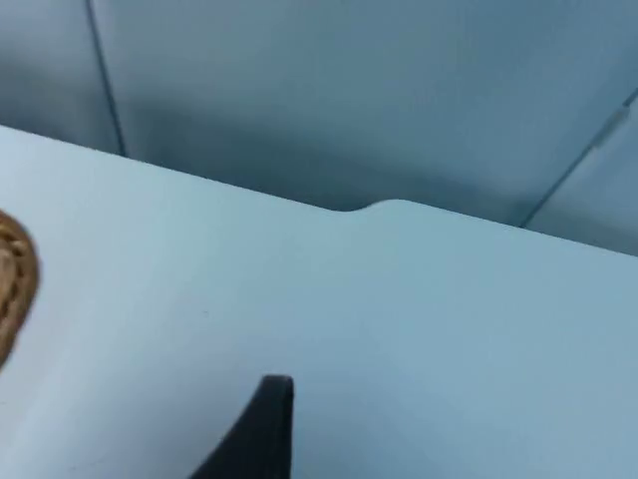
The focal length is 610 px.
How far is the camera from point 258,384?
1.416 ft

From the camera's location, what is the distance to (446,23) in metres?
0.389

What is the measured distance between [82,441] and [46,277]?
0.128 m

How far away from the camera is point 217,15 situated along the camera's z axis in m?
0.429

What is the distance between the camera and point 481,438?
0.435m

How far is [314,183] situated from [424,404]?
24.0 centimetres

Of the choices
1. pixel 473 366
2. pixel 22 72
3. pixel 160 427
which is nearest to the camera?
pixel 160 427

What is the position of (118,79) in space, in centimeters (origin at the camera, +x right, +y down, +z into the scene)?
(-16.8, -14.9, 51.5)

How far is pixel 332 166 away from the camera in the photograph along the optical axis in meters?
0.552

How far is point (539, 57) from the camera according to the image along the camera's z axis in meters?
0.395

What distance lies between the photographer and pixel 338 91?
46.6 centimetres

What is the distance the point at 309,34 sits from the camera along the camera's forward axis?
42.4cm

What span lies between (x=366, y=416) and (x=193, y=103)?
0.295m

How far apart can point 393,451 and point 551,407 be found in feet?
0.411

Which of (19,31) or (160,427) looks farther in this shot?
(19,31)

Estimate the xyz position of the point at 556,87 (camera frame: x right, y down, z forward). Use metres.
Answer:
(0.161, -0.115, 0.414)

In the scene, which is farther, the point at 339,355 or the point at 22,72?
the point at 22,72

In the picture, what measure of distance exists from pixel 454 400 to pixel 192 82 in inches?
12.71

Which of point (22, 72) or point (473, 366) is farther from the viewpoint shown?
point (22, 72)

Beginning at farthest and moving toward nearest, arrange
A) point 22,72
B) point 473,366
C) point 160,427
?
point 22,72 > point 473,366 > point 160,427

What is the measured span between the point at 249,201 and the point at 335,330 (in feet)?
0.440

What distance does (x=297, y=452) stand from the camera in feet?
1.368

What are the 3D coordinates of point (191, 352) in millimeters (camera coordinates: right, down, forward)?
(-92, 70, 443)
